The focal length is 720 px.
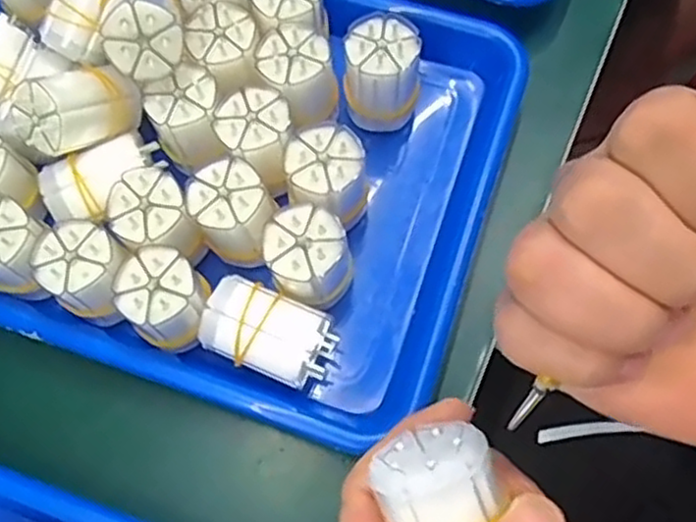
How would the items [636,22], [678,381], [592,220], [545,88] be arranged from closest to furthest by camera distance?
[592,220], [678,381], [545,88], [636,22]

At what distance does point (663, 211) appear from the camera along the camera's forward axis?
172 mm

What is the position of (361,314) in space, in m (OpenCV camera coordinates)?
(0.007, 0.029, 0.385)

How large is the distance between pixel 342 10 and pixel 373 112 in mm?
73

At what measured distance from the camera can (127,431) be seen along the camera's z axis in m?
0.370

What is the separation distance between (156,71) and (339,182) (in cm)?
10.6

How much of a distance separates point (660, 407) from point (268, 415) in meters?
0.189

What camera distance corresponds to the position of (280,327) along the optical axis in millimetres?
347

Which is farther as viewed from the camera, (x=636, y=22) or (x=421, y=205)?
(x=636, y=22)

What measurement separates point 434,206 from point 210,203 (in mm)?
126

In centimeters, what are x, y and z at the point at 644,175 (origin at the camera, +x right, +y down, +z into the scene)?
(7.0, -2.0, 17.4)

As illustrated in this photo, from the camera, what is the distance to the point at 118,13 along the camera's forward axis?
335 mm

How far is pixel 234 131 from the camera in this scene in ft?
1.163

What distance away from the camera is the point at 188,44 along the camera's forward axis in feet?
1.224

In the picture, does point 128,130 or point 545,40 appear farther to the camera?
point 545,40

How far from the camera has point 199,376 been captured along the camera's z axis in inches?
13.88

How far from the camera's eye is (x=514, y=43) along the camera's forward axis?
40.5 cm

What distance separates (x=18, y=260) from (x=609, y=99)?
1148mm

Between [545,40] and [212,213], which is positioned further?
[545,40]

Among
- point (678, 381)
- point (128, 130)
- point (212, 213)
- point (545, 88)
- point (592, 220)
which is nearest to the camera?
point (592, 220)

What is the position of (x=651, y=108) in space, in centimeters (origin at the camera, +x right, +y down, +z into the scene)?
(7.0, -3.5, 17.0)

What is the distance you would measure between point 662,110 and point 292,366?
0.725 ft

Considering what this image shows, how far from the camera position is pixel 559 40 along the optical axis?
0.442 metres
